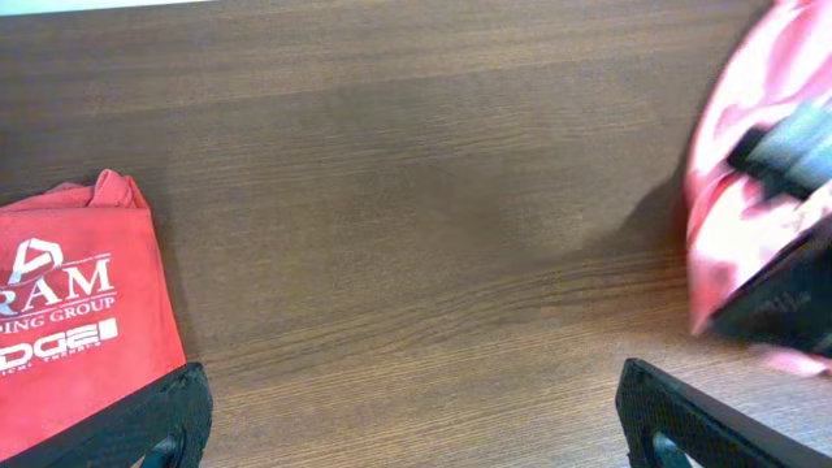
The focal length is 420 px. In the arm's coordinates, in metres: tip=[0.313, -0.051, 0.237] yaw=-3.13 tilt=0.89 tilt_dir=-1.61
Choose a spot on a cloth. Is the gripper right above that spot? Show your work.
Cloth: at (91, 345)
Going straight down, the gripper lands at: (392, 414)
Error right in the image: about -0.218 m
Error up in the image: about 0.041 m
Image right, in the arm's axes = (cos(yaw), sin(yaw)) = (cos(-3.13), sin(-3.13)) = (-1.000, -0.012)
Image up, in the arm's axes = (-sin(yaw), cos(yaw)) = (0.012, -1.000)
Move = error right * image right + error up * image up = -0.218 * (-1.000, -0.012) + 0.041 * (0.012, -1.000) = (0.218, -0.038) m
Goal = tip + move = (0.313, -0.051) + (0.218, -0.038) = (0.531, -0.089) m
Length of the move = sqrt(0.218^2 + (-0.038)^2) = 0.221 m
Lined up (within 0.02 m)? 0.221 >= 0.02, so no
